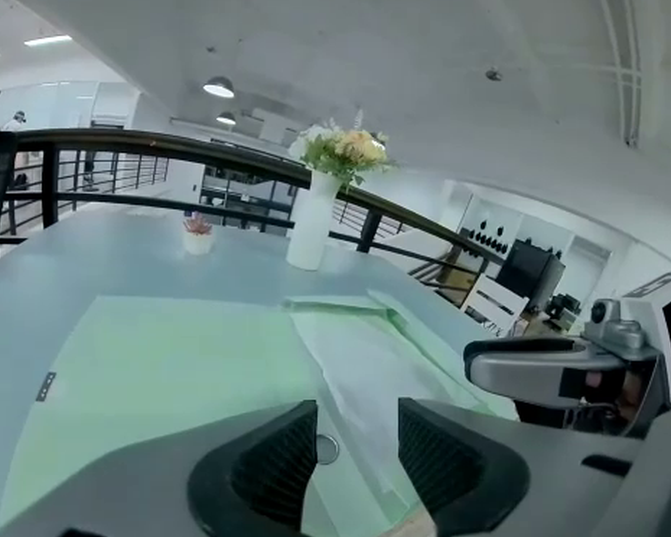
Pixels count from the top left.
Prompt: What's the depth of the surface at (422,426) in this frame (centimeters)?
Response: 6.7 cm

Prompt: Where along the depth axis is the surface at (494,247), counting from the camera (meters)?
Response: 4.566 m

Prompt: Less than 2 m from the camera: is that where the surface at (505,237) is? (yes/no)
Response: No

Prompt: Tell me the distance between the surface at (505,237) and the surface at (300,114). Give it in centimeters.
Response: 596.0 cm

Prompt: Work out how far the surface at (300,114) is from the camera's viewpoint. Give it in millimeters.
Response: 5165 mm

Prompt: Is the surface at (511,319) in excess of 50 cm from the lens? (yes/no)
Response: Yes

